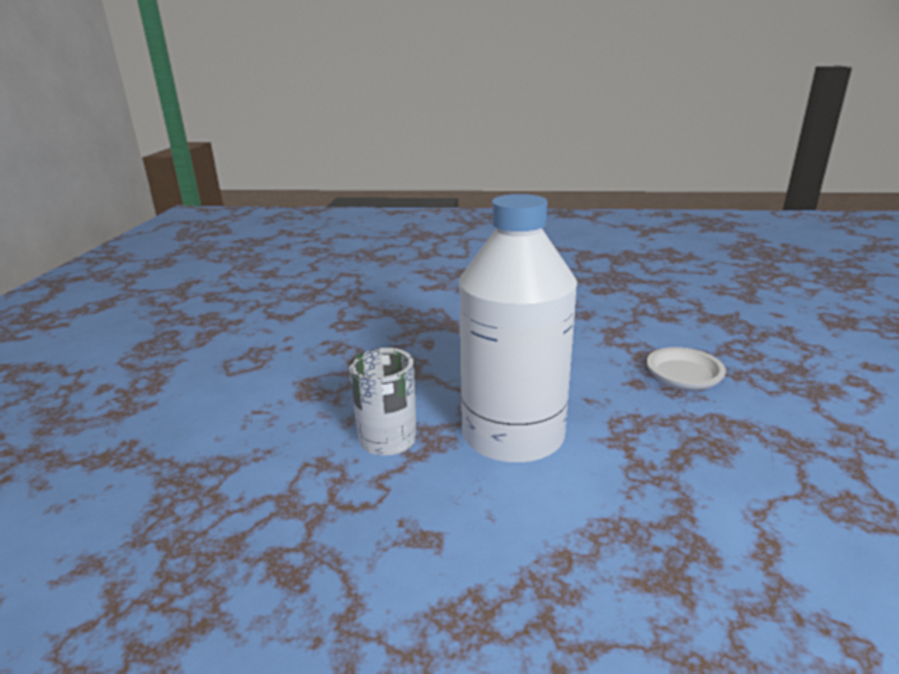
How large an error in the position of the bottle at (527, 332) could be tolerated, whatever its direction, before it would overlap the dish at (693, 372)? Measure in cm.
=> 9
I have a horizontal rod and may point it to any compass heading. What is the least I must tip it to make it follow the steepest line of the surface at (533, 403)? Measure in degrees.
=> 90
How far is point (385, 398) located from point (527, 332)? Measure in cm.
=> 10
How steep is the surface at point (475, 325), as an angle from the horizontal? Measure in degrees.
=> 90
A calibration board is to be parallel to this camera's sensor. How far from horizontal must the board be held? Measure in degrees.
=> 63
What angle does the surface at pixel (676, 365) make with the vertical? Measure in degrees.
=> 88
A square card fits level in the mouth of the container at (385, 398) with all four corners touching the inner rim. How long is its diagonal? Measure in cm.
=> 3
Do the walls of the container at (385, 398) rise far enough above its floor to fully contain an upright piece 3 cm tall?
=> Yes
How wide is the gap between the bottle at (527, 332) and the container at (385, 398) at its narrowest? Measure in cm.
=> 3
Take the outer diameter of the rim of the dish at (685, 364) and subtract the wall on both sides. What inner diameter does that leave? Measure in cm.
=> 5
